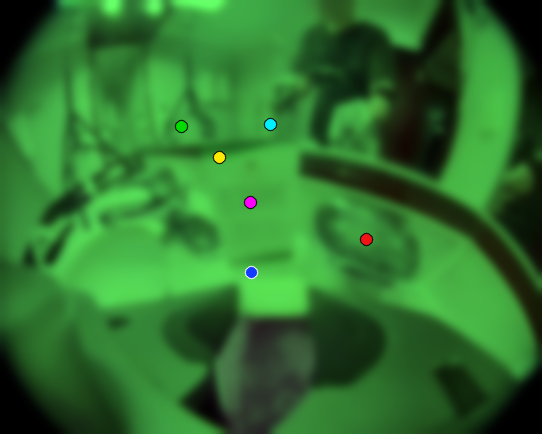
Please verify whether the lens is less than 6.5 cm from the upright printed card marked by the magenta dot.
no
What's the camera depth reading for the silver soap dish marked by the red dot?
I'd estimate 9.9 cm.
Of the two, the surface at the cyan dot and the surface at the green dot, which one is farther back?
The surface at the cyan dot, I'd say.
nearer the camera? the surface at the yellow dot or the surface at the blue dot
The surface at the yellow dot, by the look of it.
